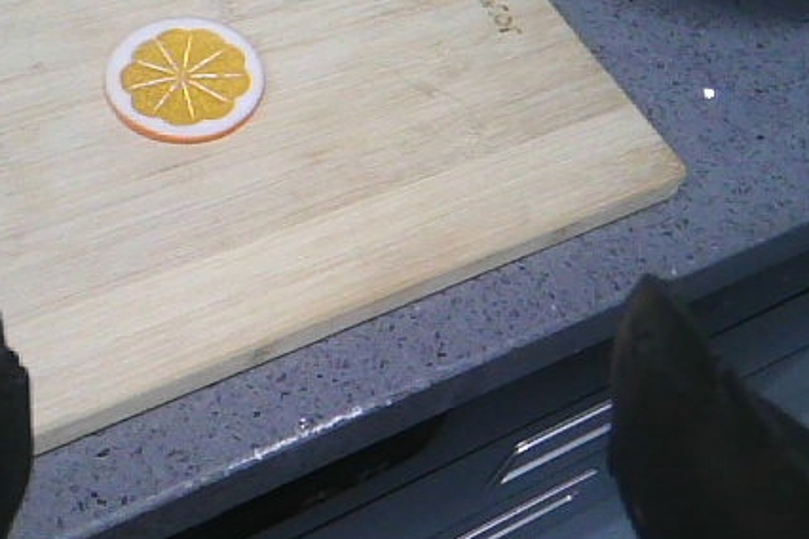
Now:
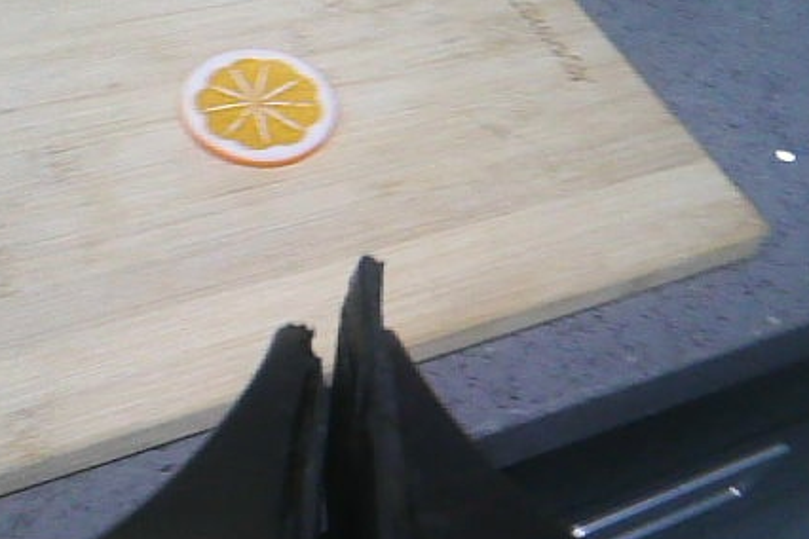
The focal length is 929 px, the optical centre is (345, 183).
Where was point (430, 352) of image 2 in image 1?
[359, 317]
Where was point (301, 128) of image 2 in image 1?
[228, 100]
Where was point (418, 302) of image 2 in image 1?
[347, 271]
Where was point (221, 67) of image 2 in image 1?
[146, 40]
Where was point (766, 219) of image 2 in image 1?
[685, 161]
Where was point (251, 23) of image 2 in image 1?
out of view
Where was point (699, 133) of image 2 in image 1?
[627, 77]
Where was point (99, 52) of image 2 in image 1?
[21, 31]
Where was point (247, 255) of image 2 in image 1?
[177, 234]
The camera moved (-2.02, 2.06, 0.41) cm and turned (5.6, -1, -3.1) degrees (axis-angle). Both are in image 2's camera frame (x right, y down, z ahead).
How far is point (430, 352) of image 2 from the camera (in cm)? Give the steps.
In image 1: (359, 317)
Lens distortion: small
With the camera's turn undone = (359, 317) rotated by (-5.6, 1, 3.1) degrees = (366, 412)
Shift in x = 366 - 430 = -64 px
Pixels from centre = 366 - 345 = 21 px
Depth = (focal length × move right - pixels from centre × move ahead) / shift = (929 × (-2.02) - 21 × 0.41) / (-64) = (-1876.58 - 8.61) / (-64) = -1885.19 / (-64) = 29.5 cm
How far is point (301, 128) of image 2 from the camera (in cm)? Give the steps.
In image 1: (228, 100)
Lens distortion: small
With the camera's turn undone = (228, 100) rotated by (-5.6, 1, 3.1) degrees = (247, 185)
Shift in y = 185 - 128 = 57 px
Pixels from centre = 185 - 183 = 2 px
Depth = (focal length × move down - pixels from centre × move ahead) / shift = (929 × 2.06 - 2 × 0.41) / 57 = (1913.74 - 0.82) / 57 = 1912.92 / 57 = 33.6 cm
